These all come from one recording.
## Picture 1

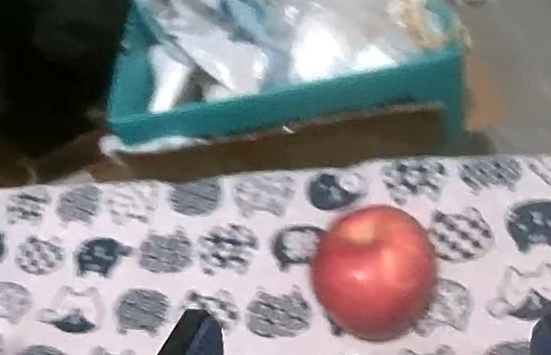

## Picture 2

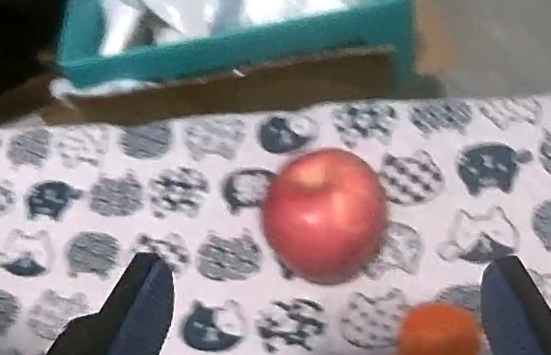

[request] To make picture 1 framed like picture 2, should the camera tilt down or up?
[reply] Down
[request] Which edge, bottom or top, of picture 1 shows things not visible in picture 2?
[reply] Top
